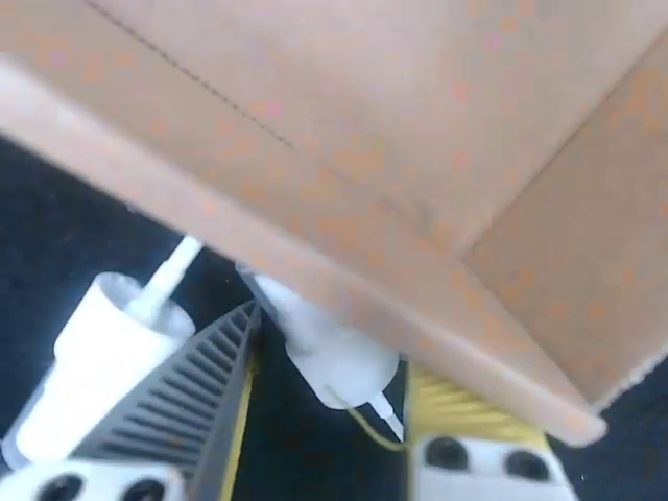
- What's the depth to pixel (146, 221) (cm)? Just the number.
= 11.2
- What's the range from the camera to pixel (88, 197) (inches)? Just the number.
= 4.2
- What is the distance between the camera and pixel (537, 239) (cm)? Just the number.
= 11.0
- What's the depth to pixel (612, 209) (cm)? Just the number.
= 9.7
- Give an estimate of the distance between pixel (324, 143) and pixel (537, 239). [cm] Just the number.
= 5.4
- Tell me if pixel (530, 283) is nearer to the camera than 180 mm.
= yes
